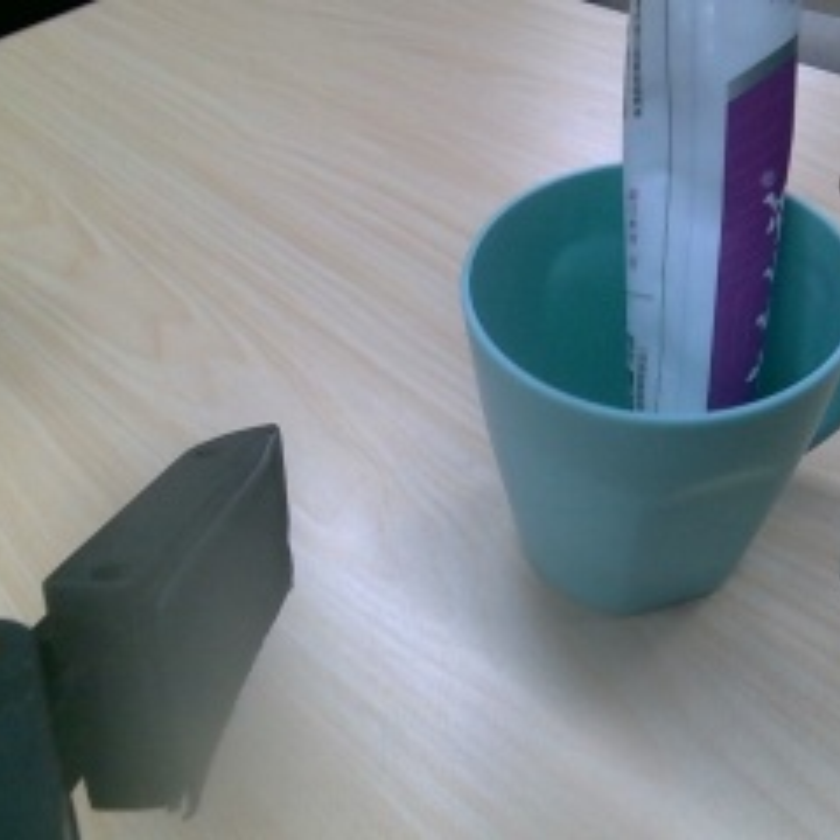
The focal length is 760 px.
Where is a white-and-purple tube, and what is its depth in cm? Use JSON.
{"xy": [712, 47], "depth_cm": 15.7}
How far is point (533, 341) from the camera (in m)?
0.215
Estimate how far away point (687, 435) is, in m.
0.143
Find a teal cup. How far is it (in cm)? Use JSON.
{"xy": [645, 491], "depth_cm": 16.0}
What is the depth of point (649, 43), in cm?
16.7
